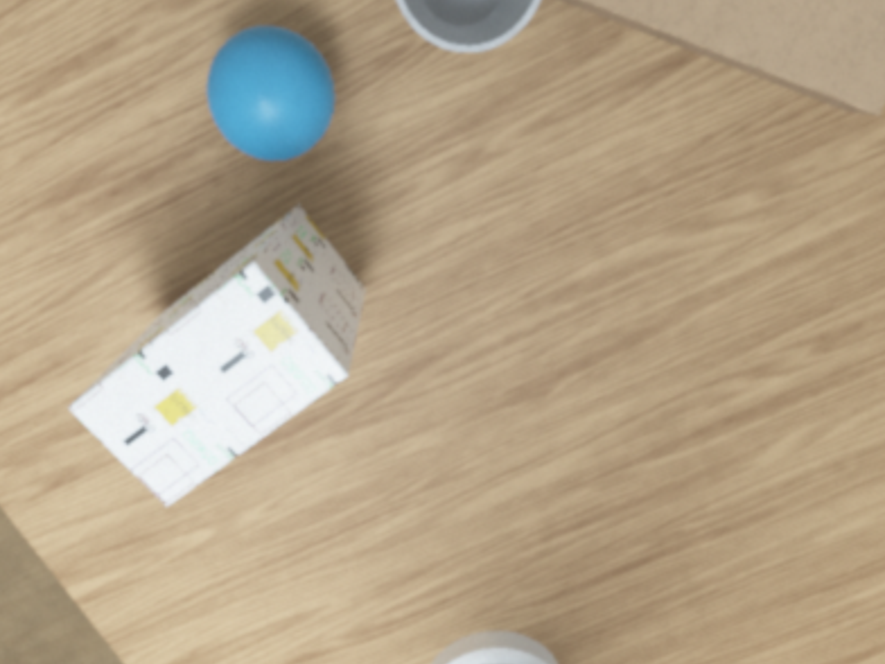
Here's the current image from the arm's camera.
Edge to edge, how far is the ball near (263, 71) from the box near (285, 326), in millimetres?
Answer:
25
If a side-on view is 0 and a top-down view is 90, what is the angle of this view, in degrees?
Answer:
72
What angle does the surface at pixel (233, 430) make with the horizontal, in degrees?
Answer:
0
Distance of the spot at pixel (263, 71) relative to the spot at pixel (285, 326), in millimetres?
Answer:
116
